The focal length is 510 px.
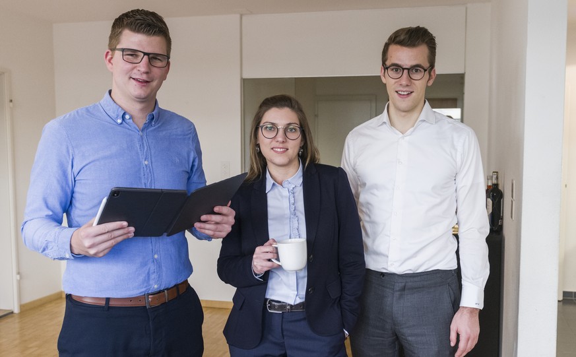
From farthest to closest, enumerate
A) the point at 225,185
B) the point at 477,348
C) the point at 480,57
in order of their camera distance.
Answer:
the point at 480,57 > the point at 477,348 > the point at 225,185

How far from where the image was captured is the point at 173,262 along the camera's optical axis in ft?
5.66

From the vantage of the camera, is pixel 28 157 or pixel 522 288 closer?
pixel 522 288

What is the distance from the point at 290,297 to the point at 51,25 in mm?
4973

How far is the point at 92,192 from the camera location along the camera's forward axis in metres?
1.60

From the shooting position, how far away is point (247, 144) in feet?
16.8

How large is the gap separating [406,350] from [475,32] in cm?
360

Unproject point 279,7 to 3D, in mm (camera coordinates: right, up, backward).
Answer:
(-81, 1606, -4750)

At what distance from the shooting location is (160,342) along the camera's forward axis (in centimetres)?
166

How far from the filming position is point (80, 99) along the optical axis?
17.8 feet

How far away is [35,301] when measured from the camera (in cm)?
527

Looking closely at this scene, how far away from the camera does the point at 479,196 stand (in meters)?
1.83

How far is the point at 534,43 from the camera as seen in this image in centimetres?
203

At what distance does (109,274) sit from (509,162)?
2.12m

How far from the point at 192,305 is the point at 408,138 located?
1.00 meters

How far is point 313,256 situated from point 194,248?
12.3 feet

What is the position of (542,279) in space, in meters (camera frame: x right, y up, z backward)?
(1.03, -0.41, -2.06)

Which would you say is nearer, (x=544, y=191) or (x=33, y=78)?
(x=544, y=191)

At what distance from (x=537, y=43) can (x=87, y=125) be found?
5.67ft

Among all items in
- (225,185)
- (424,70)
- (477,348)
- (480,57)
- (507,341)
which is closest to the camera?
(225,185)

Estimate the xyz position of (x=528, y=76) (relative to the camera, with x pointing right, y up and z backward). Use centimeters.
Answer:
(97, 41, -204)

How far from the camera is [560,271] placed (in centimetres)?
573

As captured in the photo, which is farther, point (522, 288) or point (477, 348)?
point (477, 348)
